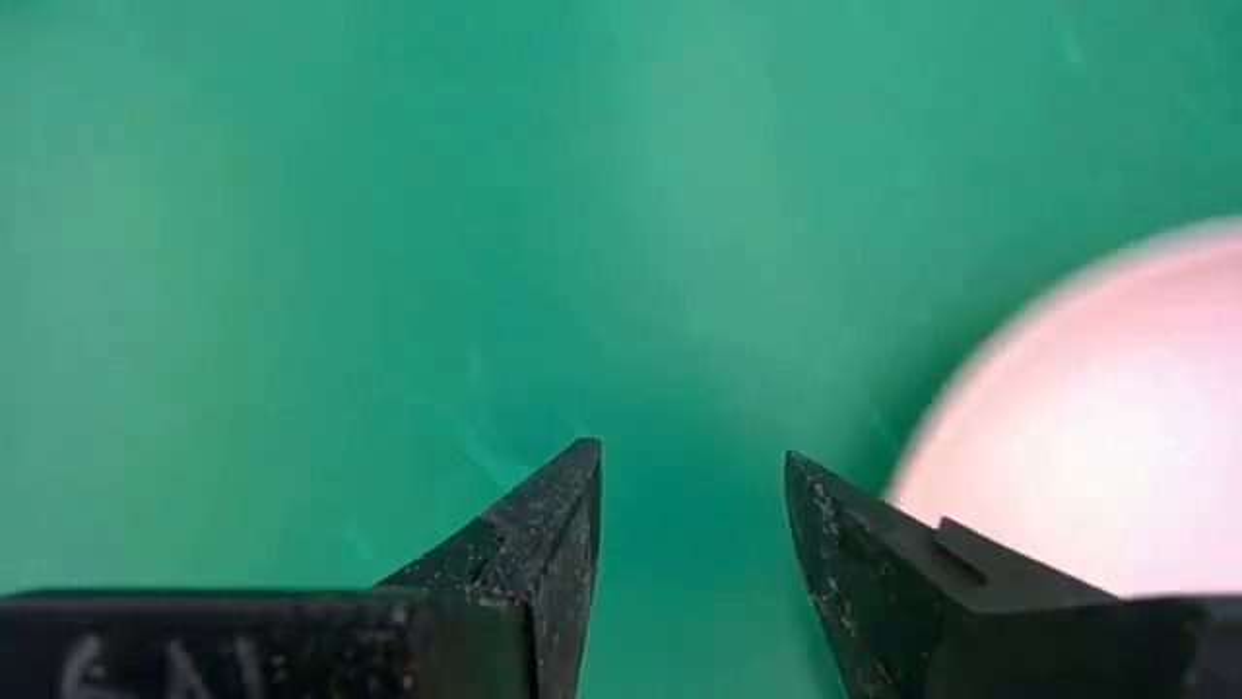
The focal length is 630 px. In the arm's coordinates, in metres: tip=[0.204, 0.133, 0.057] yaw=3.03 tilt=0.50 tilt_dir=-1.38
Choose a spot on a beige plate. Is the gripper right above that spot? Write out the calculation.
Beige plate: pixel (1087, 428)
Going straight down, the gripper lands at: (701, 447)
Error right in the image ≈ 0.095 m
Error up in the image ≈ 0.006 m
Image right, in the arm's axes = (cos(yaw), sin(yaw)) = (cos(3.03), sin(3.03)) = (-0.994, 0.111)
Image up, in the arm's axes = (-sin(yaw), cos(yaw)) = (-0.111, -0.994)
Move = error right × image right + error up × image up = 0.095 × (-0.994, 0.111) + 0.006 × (-0.111, -0.994) = (-0.095, 0.005) m
New position = tip + move = (0.204, 0.133) + (-0.095, 0.005) = (0.109, 0.138) m
Distance to move = √((-0.095)² + 0.005²) = 0.095 m
Lined up (within 0.02 m)? 0.095 ≥ 0.02, so no
